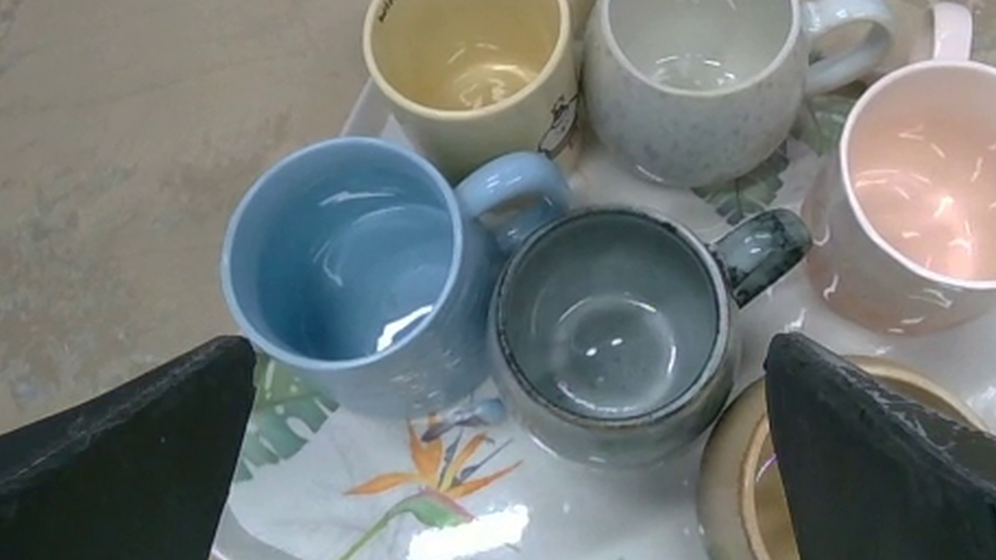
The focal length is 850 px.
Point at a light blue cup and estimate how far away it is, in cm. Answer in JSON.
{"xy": [360, 262], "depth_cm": 38.0}
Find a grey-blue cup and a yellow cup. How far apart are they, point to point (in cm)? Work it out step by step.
Grey-blue cup: pixel (613, 349), depth ≈ 35.9 cm
Yellow cup: pixel (471, 27), depth ≈ 37.0 cm
Difference across the image ≈ 15.2 cm
Depth difference = 37.0 − 35.9 = 1.1 cm
Straight-line distance = √(difference across the image² + depth difference²) = √(15.2² + 1.1²) = 15.2 cm
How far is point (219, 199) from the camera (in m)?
0.419
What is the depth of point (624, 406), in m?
0.353
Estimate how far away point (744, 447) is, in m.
0.273
